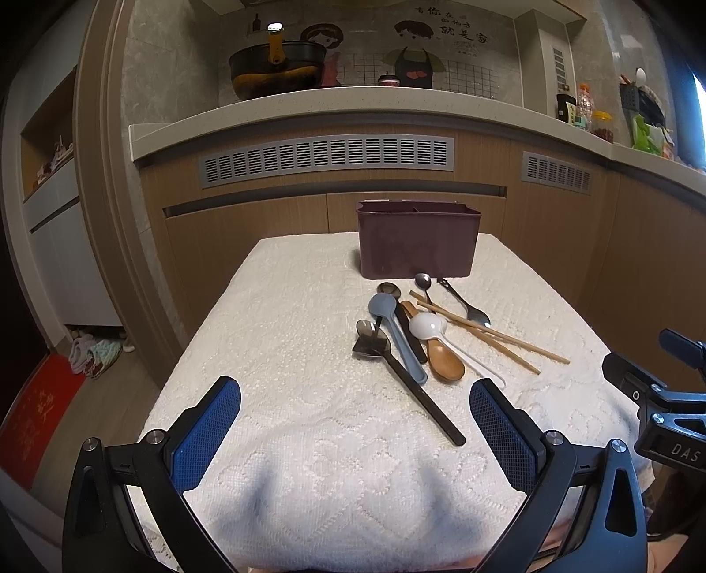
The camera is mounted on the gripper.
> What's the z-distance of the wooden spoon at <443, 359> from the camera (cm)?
25.0 centimetres.
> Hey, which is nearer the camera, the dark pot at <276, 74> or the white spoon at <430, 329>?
The white spoon is closest.
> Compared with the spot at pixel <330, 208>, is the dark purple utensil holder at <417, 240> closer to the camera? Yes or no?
yes
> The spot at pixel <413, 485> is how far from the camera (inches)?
Its depth is about 6.0 inches.
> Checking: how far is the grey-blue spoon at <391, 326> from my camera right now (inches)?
Close to 11.8 inches.
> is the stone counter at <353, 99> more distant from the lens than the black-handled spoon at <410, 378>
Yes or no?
yes
